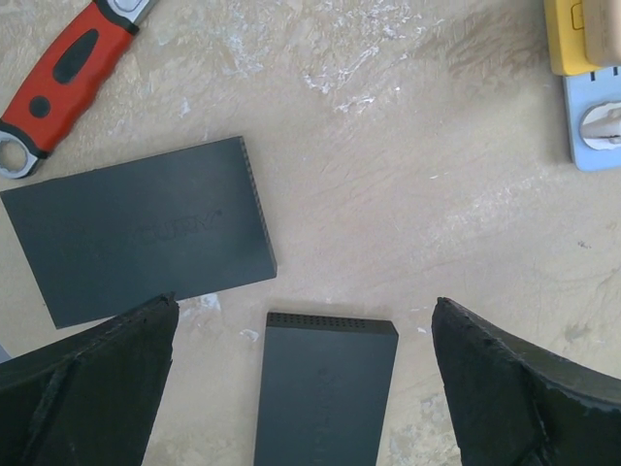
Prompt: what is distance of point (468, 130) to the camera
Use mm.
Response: 301 mm, roughly.

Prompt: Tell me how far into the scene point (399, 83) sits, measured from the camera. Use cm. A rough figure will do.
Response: Somewhere near 29 cm.

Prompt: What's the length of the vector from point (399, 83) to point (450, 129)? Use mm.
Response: I get 50 mm.

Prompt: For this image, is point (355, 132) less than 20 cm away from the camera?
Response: Nope.

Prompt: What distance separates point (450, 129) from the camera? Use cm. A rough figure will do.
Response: Close to 30 cm.

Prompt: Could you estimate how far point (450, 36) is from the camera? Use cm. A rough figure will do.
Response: Point (450, 36) sits about 29 cm away.

